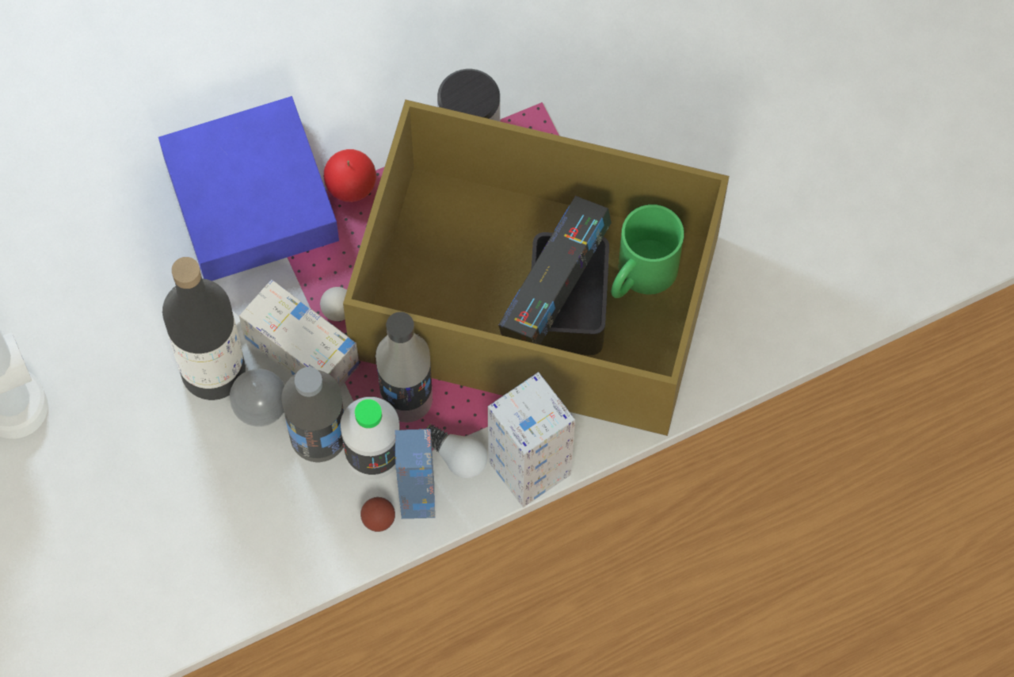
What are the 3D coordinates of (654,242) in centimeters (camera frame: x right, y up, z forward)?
(17.5, 11.4, 324.6)

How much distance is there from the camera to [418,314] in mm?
3216

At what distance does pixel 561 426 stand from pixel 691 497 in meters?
1.004

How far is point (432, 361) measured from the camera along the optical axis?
3.140 meters

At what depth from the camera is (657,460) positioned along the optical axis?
13.006ft

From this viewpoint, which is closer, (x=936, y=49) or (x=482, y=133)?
(x=482, y=133)

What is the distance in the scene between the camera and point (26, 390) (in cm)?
312.6

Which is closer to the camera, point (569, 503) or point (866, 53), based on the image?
point (866, 53)

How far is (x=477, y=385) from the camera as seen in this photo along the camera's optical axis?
10.413ft

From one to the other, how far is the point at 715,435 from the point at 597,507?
0.204 metres

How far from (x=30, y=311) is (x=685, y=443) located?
3.695ft

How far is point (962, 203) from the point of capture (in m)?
3.275

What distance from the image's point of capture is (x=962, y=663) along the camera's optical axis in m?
3.856

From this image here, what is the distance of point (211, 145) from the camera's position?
3.234m

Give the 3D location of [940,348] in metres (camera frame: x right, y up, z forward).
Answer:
(0.637, -0.015, 4.028)

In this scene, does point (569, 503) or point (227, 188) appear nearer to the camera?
point (227, 188)

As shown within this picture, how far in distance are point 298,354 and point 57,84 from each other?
49.6cm
